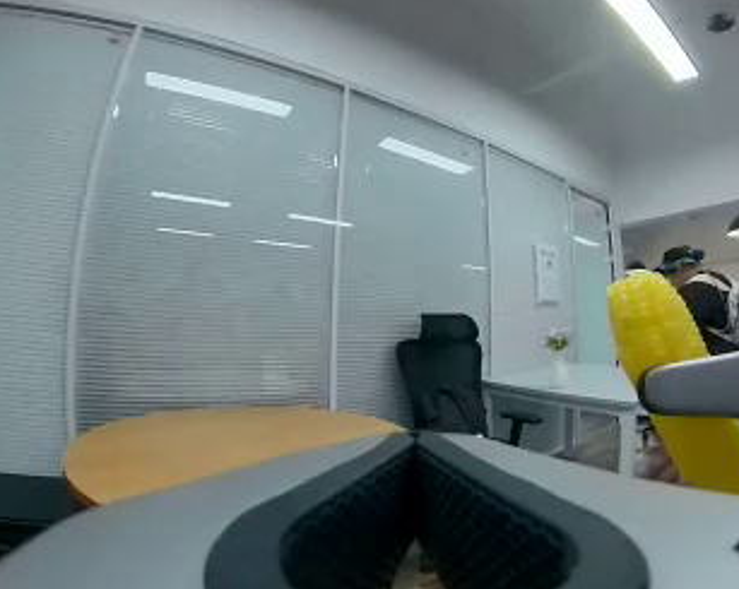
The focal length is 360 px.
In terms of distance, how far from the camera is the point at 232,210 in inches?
60.10

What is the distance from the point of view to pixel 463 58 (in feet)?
7.577

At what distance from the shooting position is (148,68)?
52.76 inches

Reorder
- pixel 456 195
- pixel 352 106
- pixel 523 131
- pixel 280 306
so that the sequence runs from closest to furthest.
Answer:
pixel 280 306, pixel 352 106, pixel 456 195, pixel 523 131

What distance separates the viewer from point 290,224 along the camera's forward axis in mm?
1650

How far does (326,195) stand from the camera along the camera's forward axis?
174.2 cm

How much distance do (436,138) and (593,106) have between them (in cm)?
256.6

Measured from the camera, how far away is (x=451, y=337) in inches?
73.11

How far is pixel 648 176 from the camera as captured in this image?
9.896 feet

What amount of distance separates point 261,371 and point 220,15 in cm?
174.7

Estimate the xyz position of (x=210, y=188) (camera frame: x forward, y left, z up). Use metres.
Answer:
(1.486, 0.694, 0.446)

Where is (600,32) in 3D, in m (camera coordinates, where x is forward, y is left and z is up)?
(2.293, -1.971, 2.275)

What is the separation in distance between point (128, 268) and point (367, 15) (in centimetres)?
198.0

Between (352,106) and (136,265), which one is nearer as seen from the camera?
(136,265)

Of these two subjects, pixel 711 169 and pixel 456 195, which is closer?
pixel 456 195

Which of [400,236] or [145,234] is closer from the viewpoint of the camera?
[145,234]

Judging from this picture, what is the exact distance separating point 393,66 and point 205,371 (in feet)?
6.515

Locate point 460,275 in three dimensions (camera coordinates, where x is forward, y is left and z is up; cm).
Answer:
(213.1, -54.8, 11.3)

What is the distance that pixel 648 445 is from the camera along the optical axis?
100.78 inches

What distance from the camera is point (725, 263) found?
4566 millimetres

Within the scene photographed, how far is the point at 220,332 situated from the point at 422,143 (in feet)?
5.041

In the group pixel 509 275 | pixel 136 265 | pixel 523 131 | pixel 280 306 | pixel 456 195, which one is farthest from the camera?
pixel 523 131

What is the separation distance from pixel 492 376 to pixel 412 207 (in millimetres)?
1160
